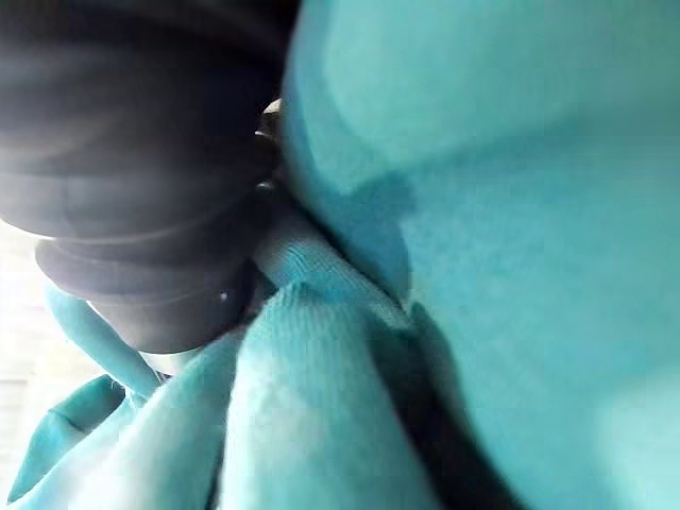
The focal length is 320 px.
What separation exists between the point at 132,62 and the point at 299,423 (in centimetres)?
4.8

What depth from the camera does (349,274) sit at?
6.2 cm

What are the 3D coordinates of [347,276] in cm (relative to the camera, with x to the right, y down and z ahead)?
(0.3, 0.2, 6.2)

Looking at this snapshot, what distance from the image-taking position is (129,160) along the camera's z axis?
0.160 feet

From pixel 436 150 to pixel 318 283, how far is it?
0.035m

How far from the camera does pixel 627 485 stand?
3.8 centimetres

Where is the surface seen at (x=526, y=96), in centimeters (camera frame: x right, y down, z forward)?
(2.1, -1.8, 3.4)

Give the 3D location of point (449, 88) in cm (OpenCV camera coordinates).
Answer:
(1.2, -1.9, 3.4)

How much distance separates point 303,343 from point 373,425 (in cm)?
1.8

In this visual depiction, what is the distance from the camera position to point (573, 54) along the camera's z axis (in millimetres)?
30

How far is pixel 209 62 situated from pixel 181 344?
0.177 feet

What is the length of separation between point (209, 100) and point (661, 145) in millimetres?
58

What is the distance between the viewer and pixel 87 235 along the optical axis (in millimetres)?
54

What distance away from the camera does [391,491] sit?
0.045 meters

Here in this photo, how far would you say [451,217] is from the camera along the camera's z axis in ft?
0.151

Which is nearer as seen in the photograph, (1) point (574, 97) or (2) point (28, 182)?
(1) point (574, 97)

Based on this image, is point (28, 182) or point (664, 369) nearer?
point (664, 369)

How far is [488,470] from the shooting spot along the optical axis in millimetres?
47

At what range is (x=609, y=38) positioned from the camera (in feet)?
0.090
